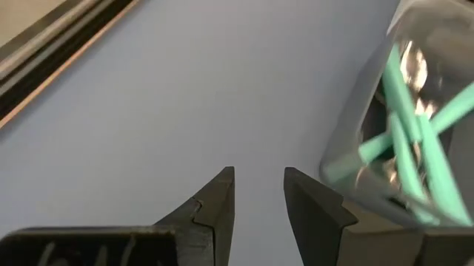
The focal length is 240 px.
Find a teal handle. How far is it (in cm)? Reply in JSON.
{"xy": [441, 182], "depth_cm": 21.1}
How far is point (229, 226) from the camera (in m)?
0.086
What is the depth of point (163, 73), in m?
0.264
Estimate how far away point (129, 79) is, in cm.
25.6
